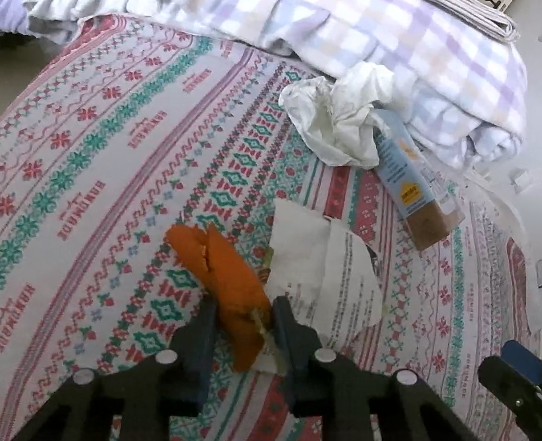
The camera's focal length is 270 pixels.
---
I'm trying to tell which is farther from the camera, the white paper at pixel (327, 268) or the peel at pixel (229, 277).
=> the white paper
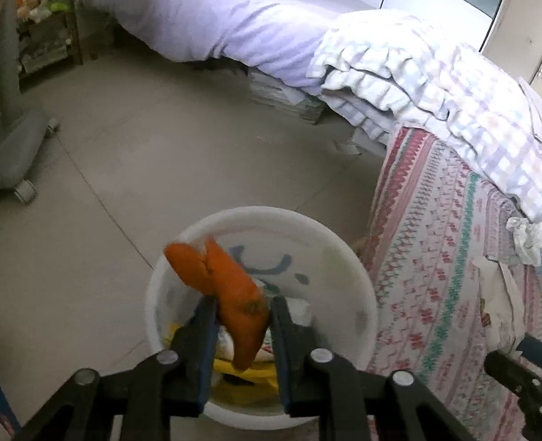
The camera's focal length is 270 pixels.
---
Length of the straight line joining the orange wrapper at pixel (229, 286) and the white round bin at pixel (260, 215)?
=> approx. 13.5 cm
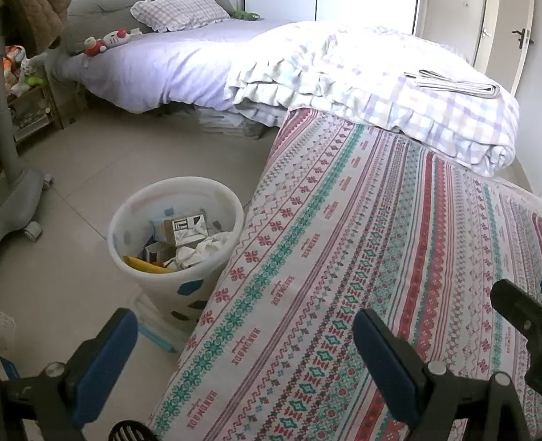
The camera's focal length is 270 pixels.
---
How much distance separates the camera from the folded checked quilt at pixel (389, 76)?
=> approx. 46.9 cm
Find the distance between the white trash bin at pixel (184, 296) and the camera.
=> approx. 32.4 cm
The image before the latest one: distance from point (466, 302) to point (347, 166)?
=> approx. 62.6 cm
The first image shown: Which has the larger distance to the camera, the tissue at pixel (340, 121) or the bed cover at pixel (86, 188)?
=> the tissue
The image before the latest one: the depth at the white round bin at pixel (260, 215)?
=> approx. 24.7 cm
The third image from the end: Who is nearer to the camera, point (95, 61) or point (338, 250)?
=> point (338, 250)
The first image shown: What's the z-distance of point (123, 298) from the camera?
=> approx. 11.0 cm
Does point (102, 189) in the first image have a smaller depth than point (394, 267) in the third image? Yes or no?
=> yes
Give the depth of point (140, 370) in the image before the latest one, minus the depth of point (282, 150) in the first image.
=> -12.9 cm
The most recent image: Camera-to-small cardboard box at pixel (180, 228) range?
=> approx. 32.6 cm
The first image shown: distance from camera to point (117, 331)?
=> approx. 10.2 cm
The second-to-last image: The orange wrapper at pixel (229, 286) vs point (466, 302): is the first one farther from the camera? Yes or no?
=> no
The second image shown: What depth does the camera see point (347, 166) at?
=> approx. 80.5 cm
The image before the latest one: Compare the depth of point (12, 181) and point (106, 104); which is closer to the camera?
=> point (12, 181)
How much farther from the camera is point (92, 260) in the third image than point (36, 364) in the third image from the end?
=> 54.7 cm
